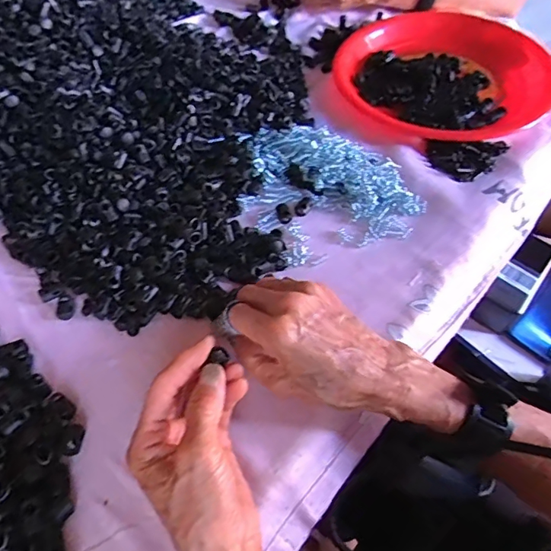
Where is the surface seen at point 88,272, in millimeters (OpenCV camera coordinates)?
(-161, -3, 412)

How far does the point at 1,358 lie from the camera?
364 millimetres

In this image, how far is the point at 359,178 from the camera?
499 mm

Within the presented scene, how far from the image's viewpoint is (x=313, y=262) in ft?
1.47

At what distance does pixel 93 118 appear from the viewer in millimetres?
502

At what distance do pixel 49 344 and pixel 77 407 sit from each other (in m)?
0.06

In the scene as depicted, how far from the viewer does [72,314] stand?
39.9 centimetres

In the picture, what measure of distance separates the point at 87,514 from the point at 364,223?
0.34 meters

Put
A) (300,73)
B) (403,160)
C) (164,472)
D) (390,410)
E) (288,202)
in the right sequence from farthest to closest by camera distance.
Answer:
(300,73) → (403,160) → (288,202) → (390,410) → (164,472)

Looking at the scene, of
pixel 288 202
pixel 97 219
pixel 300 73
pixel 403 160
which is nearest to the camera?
pixel 97 219

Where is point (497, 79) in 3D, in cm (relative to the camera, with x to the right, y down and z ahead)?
(28.2, -25.1, 63.5)

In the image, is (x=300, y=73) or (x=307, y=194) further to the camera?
(x=300, y=73)

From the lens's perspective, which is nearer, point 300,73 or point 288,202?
point 288,202

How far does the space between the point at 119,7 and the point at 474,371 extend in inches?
23.82

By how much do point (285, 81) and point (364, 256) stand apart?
0.27 metres

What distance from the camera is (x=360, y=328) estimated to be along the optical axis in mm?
347

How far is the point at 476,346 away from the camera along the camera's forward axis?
59.3cm

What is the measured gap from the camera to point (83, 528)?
310mm

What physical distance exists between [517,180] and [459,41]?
26.8 centimetres

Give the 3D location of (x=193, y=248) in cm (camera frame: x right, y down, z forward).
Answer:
(-7.4, -2.5, 43.5)

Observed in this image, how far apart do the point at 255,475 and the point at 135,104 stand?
1.353 feet

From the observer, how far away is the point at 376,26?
0.74m

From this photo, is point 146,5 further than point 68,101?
Yes
